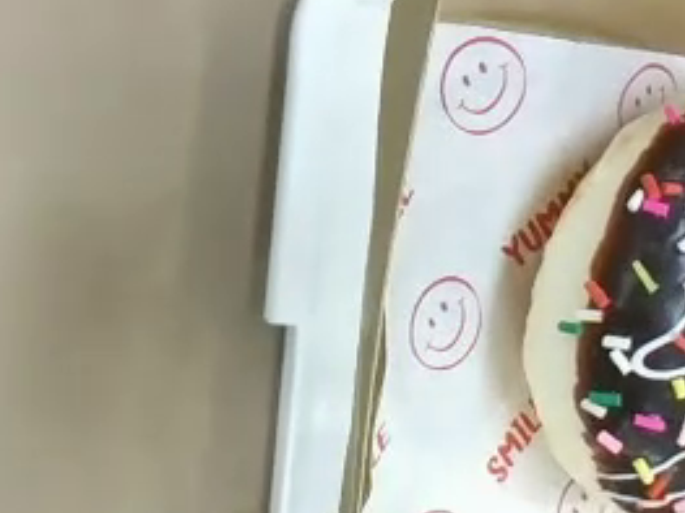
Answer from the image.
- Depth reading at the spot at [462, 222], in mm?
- 178 mm
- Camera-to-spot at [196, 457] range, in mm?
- 432 mm
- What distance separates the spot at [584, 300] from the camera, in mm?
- 169 mm
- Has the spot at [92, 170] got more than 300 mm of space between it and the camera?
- yes
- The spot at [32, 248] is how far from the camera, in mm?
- 397 mm
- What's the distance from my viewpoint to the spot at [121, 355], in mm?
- 415 mm
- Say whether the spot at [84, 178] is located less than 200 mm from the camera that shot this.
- no
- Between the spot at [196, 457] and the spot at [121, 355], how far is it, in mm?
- 61 mm
